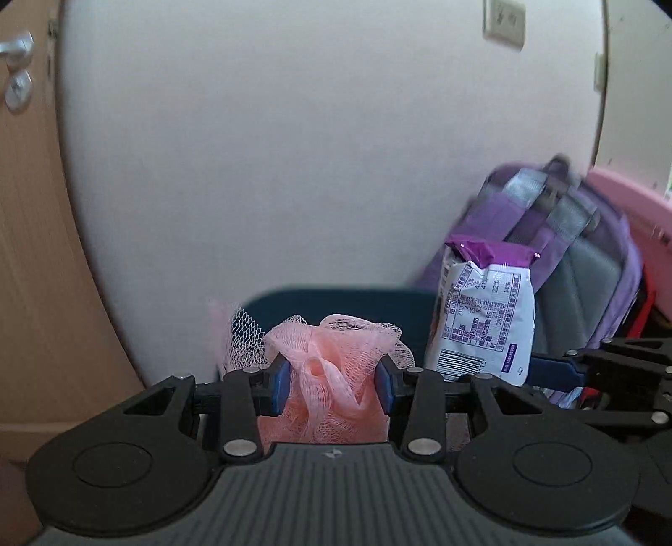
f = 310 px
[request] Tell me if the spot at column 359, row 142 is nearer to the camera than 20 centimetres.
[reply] no
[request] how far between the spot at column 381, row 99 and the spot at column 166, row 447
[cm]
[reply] 47.3
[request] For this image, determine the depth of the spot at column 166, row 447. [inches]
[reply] 2.1
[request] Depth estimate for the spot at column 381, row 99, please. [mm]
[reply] 404
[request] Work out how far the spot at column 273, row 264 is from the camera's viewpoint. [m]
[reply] 0.539
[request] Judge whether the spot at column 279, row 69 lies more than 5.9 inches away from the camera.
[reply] yes
